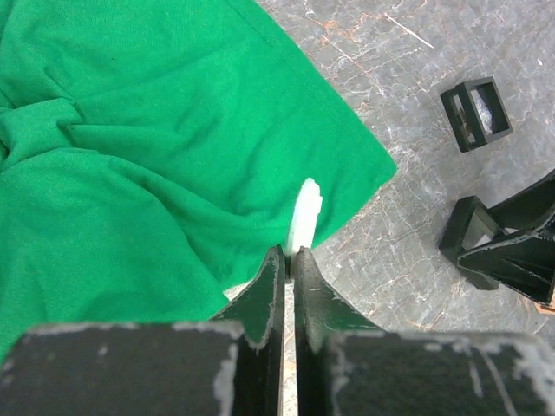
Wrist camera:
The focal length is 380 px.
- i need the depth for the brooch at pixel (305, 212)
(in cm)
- Approximately 13.3cm
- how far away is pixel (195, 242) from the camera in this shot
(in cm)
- Approximately 26.4cm
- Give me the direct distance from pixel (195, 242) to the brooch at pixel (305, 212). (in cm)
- Approximately 14.9cm
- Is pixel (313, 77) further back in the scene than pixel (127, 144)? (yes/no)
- Yes
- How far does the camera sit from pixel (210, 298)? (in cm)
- Approximately 23.5cm
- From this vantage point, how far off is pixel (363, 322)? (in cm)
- Approximately 7.7cm
